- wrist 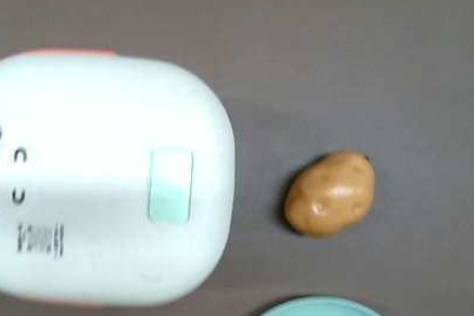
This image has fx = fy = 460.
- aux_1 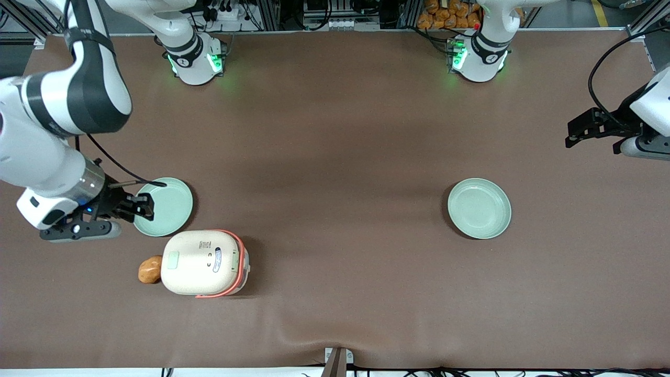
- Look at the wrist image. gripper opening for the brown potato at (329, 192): 9.1 cm
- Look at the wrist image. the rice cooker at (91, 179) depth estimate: 27.9 cm
